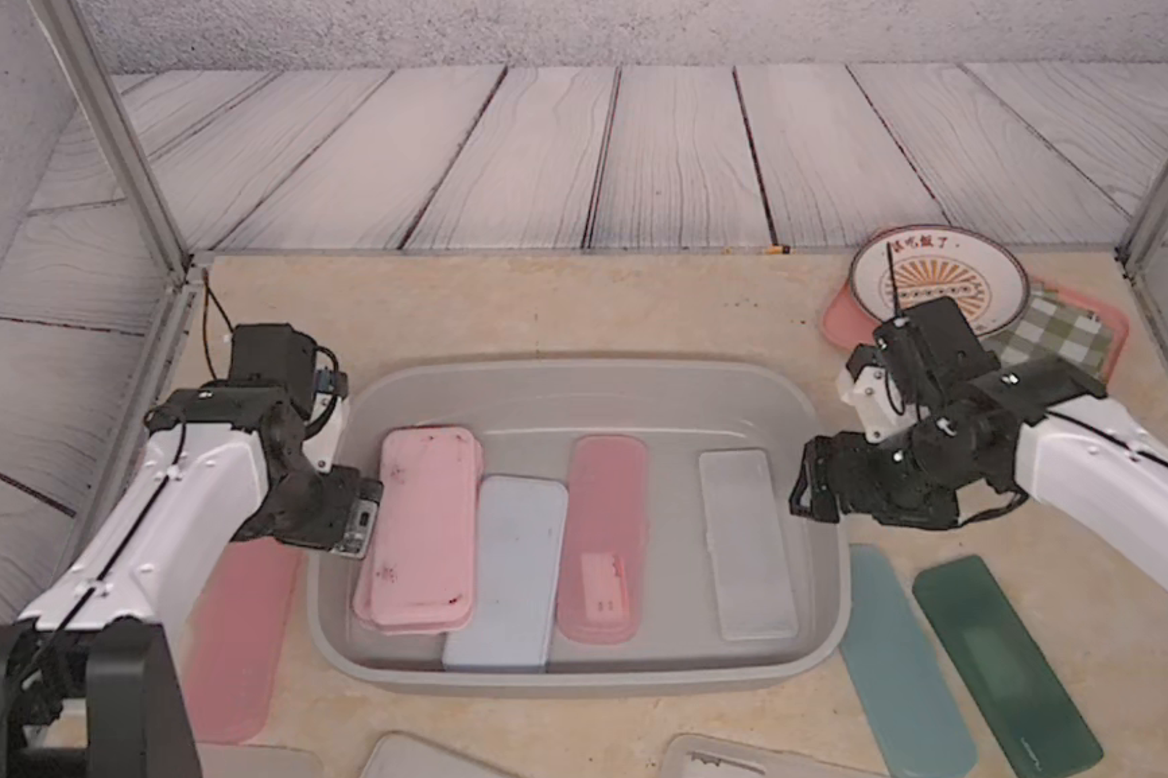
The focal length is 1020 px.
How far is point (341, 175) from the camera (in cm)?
118.2
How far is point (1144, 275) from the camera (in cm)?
126.4
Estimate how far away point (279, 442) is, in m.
0.651
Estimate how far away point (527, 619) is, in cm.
89.8
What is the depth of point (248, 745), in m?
0.863
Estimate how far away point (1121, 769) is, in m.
0.838
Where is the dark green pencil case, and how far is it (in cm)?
(1047, 740), 83.9 cm
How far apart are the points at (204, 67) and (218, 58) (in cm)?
2.2
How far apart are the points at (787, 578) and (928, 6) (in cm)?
58.4
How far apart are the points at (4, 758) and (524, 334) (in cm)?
76.6
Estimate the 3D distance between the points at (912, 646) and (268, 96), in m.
0.859
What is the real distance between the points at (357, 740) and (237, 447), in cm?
37.9
